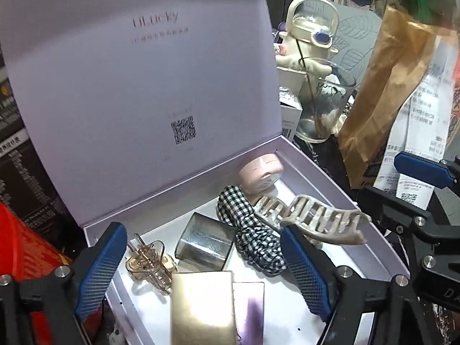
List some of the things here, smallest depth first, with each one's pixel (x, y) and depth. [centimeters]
1. checkered scrunchie: [256, 241]; 18.3 cm
2. pink round container: [259, 175]; 21.5 cm
3. clear glass cup: [323, 100]; 27.4 cm

